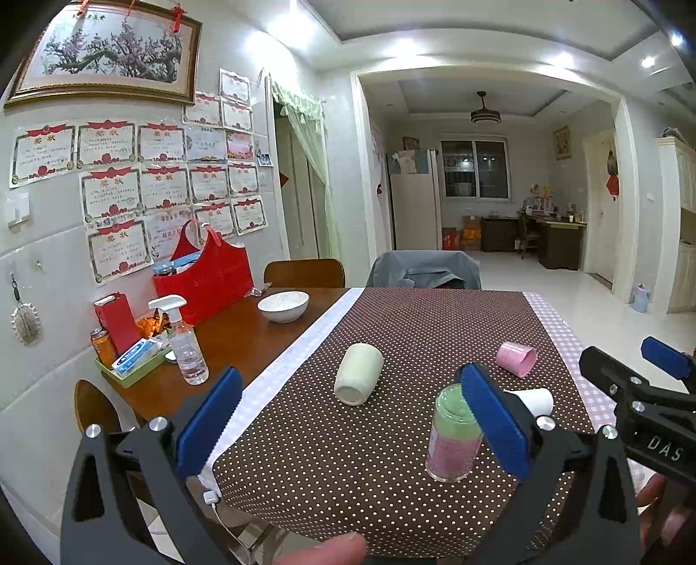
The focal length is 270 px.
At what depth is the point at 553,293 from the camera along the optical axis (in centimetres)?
239.3

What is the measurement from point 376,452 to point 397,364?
0.239m

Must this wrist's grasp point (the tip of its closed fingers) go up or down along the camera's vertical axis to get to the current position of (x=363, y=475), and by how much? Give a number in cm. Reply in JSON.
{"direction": "down", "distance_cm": 21.7}

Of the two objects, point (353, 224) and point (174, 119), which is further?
point (353, 224)

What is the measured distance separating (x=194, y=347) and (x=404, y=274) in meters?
0.917

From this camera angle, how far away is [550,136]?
10.460 ft

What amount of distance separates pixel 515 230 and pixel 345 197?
3.395m

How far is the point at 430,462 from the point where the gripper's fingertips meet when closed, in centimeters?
26.1

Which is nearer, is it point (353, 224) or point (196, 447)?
point (196, 447)

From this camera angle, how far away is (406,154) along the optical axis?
3.518 m

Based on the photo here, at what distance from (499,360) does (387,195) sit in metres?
3.658

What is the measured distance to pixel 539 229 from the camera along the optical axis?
3.369 m

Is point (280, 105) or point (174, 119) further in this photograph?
point (280, 105)

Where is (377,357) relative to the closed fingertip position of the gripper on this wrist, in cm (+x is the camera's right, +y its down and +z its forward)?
(5.3, 8.9, 36.1)

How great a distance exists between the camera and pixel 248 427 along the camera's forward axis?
404 mm

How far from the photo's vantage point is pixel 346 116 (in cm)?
222.7

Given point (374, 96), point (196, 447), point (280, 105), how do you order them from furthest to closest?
point (374, 96) → point (280, 105) → point (196, 447)

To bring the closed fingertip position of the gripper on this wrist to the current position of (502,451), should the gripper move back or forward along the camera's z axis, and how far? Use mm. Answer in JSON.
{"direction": "back", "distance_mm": 62}

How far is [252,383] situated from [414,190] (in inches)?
148.25

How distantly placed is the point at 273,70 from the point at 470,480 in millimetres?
2312

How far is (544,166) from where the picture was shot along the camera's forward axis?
366.2cm

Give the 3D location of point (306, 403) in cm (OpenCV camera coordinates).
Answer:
(-8.1, 20.8, 46.5)

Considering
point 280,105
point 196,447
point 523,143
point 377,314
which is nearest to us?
point 196,447

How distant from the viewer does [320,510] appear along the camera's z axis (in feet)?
0.843

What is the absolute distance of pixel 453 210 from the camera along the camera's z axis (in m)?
4.711

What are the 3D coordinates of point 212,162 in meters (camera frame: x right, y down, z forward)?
(-0.681, -0.639, 1.090)

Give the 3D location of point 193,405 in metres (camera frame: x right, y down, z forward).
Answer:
(-0.054, 0.039, 0.075)
